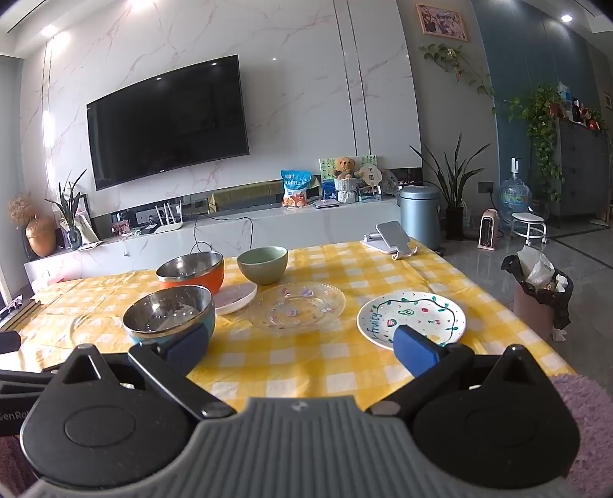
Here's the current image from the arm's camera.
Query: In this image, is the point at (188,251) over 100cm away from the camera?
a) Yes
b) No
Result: a)
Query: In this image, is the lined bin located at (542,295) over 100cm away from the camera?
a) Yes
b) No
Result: b)
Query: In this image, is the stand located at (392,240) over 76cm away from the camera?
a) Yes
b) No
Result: b)
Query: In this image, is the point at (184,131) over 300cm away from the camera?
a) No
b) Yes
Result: a)
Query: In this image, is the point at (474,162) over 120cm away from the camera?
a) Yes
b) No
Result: a)
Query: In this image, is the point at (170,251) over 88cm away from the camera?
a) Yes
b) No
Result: a)
